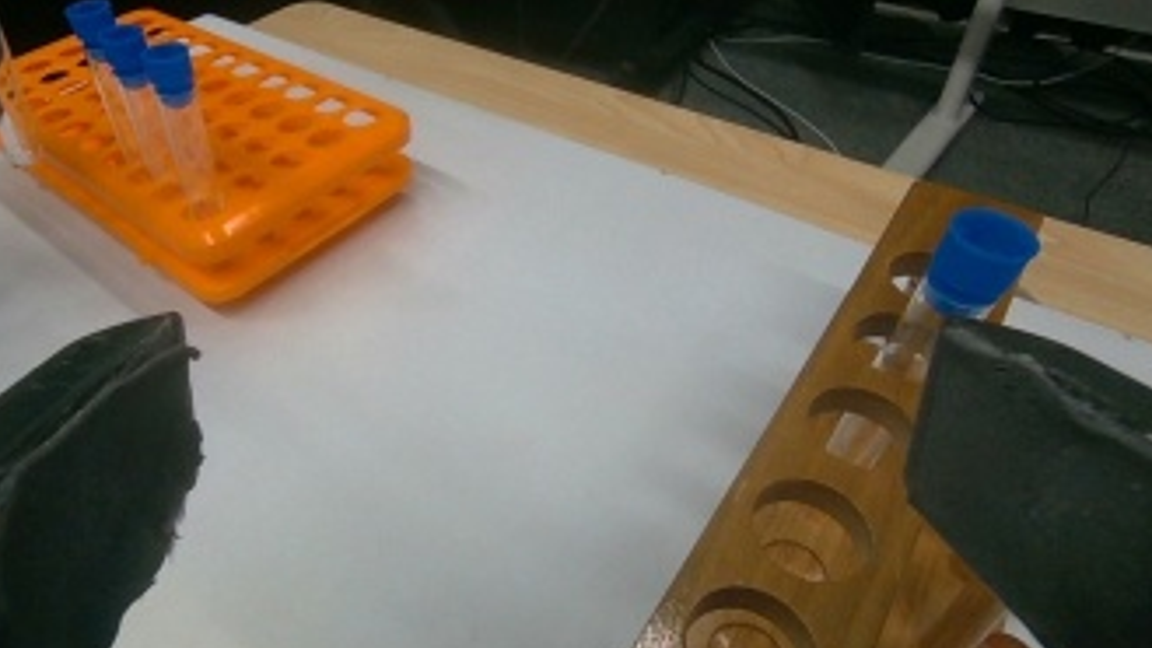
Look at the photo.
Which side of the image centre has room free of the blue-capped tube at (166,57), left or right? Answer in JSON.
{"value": "right"}
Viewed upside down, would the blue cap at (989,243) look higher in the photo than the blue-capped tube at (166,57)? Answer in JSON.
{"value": "yes"}
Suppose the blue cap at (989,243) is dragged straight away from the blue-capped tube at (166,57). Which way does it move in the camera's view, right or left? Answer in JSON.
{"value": "right"}
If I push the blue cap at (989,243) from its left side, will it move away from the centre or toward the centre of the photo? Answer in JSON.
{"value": "away from the centre"}
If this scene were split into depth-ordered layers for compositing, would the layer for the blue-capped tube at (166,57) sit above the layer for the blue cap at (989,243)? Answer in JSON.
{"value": "no"}
